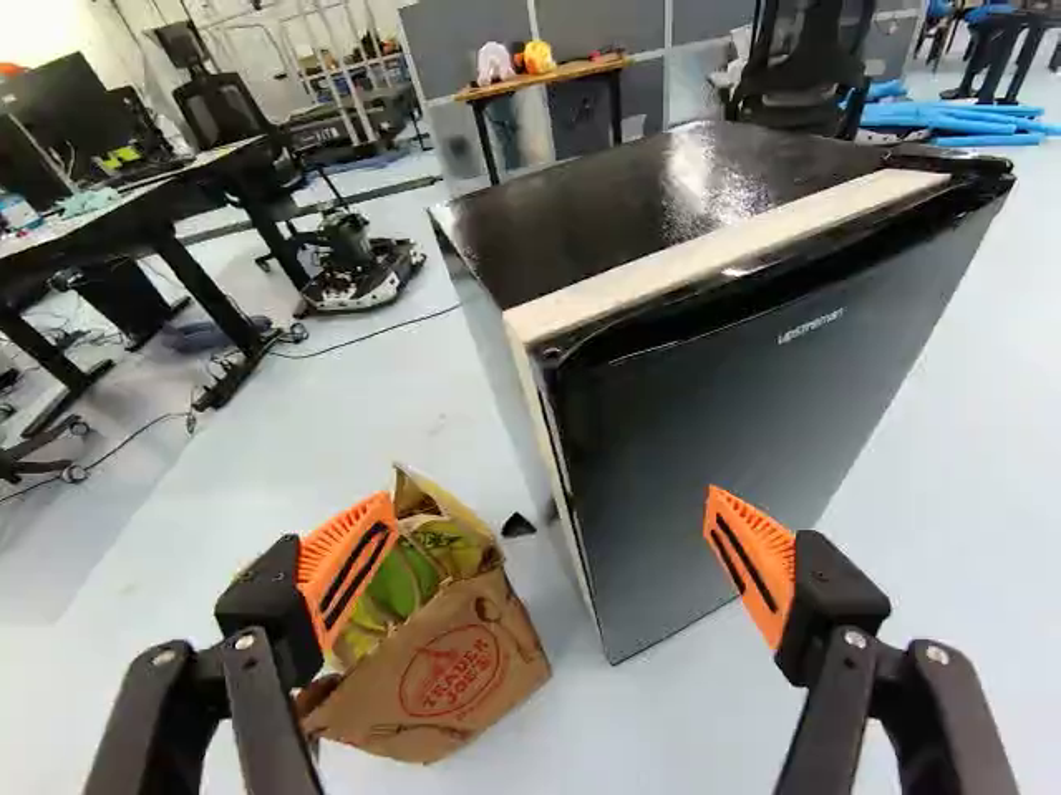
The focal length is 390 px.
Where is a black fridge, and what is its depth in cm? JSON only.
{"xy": [705, 302], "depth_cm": 27.1}
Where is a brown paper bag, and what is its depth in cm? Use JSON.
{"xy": [451, 669], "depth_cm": 65.0}
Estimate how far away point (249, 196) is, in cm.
168.5
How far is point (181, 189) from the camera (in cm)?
126.9
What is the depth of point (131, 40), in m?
5.217
